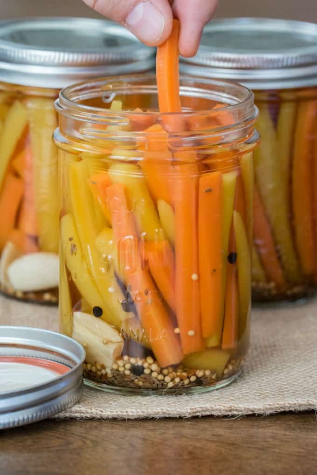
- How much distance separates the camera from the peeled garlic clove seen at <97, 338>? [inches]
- Relative to the camera, the peeled garlic clove seen at <97, 338> sits at a depth of 20.8 inches.
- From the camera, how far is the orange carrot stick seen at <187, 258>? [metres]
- The orange carrot stick seen at <187, 258> appears at a camera distance of 0.514 metres.
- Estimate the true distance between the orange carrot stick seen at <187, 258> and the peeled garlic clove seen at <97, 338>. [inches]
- The Euclidean distance from the orange carrot stick seen at <187, 258> to the peeled garlic clove seen at <97, 338> measures 2.0 inches.
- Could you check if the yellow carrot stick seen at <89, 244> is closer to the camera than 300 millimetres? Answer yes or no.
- No
